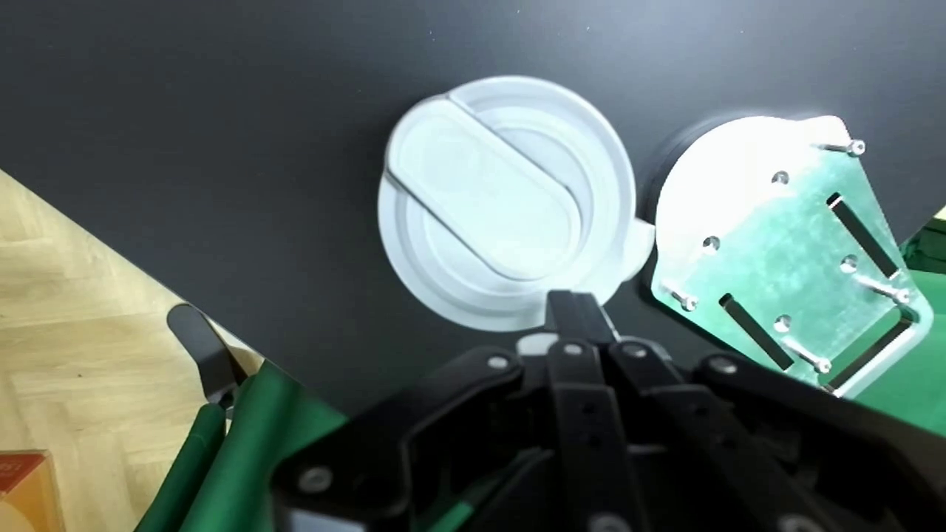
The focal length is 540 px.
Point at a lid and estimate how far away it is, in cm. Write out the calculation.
Position in the image: (507, 222)
Edges: (384, 246), (627, 160)
Span in the image = √((627 − 384)² + (246 − 160)²) = 258 px
Real span ≈ 8.6 cm
Distance = focal length × real span ÷ span in the image = 540 × 8.6 ÷ 258 = 18.0 cm
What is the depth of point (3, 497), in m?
1.094
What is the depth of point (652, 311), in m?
0.456
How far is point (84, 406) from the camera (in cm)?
120.0
